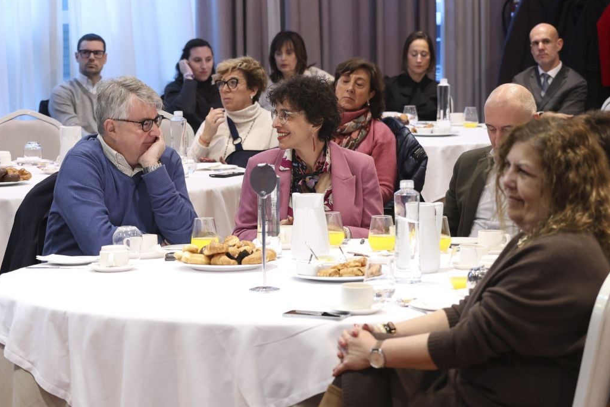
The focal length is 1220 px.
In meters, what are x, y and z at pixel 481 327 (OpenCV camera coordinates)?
(0.36, 0.26, 2.52)

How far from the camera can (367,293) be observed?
2921mm

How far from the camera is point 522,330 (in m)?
2.49

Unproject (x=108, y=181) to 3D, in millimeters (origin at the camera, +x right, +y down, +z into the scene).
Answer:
(-651, -74, 4053)

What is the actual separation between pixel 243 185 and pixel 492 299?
2.09 metres

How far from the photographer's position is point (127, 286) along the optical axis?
3258 mm

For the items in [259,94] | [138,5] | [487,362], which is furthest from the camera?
[138,5]

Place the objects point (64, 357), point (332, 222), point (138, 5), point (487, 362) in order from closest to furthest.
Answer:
point (487, 362) < point (64, 357) < point (332, 222) < point (138, 5)

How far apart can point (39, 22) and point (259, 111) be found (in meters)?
2.72

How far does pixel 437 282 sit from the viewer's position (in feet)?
10.9

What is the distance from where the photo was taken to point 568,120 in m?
2.71

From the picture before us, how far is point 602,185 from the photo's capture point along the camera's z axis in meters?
2.59

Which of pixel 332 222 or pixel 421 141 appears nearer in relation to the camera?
pixel 332 222

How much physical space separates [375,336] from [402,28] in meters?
7.87

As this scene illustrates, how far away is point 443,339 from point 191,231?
1810 millimetres

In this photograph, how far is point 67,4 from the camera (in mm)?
8828

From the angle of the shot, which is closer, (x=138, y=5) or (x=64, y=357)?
(x=64, y=357)

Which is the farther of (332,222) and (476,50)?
(476,50)

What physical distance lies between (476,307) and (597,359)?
0.92 feet

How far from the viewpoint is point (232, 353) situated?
2.88 m

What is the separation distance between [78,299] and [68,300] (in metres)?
0.03

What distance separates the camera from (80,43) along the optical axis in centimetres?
843

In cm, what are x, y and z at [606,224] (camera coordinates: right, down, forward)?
(64, 4, 258)
